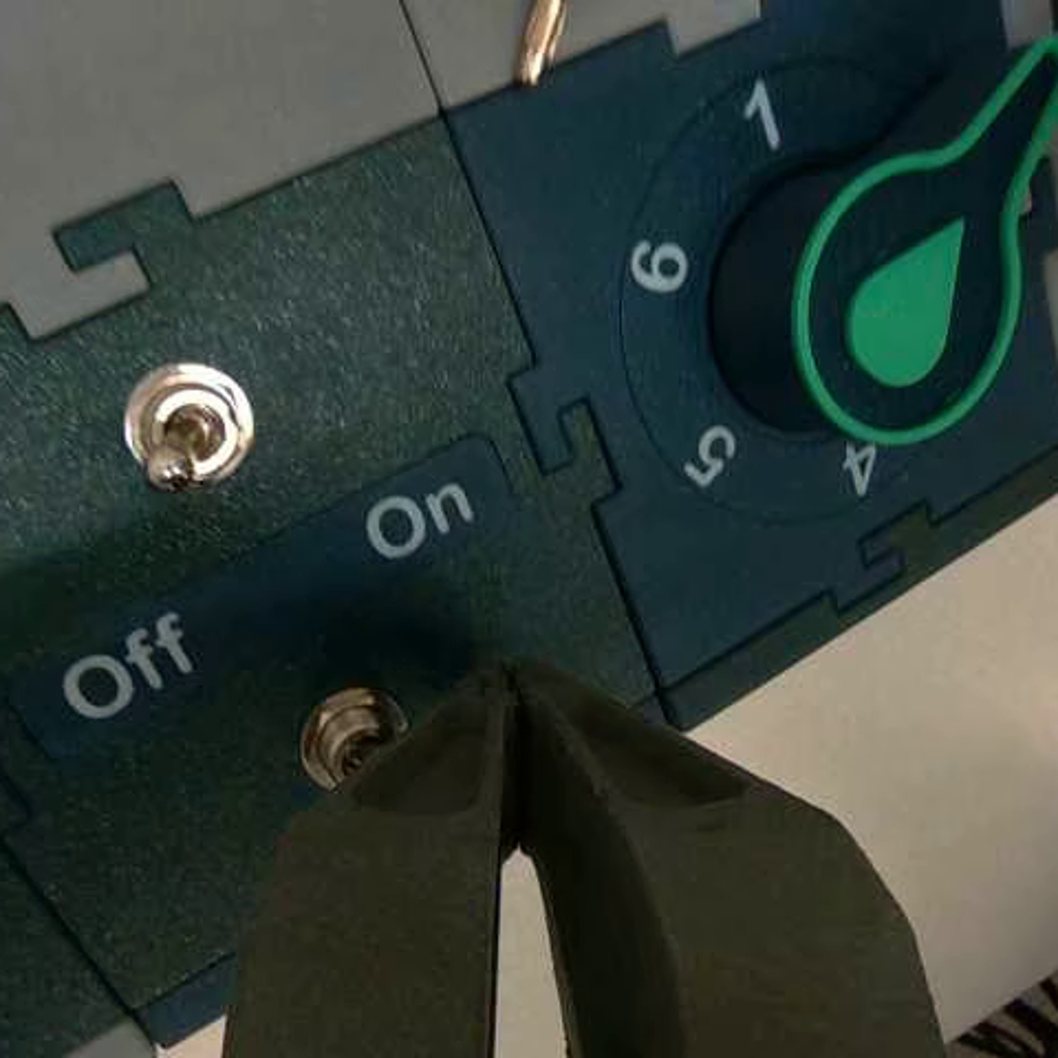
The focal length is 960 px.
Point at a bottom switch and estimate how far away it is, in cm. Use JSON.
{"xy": [351, 730], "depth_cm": 14.4}
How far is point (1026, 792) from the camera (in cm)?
34.4
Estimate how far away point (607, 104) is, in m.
0.14
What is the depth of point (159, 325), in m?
0.12
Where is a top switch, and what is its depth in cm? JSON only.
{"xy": [186, 424], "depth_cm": 12.8}
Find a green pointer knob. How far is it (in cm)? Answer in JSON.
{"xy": [904, 285], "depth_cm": 13.8}
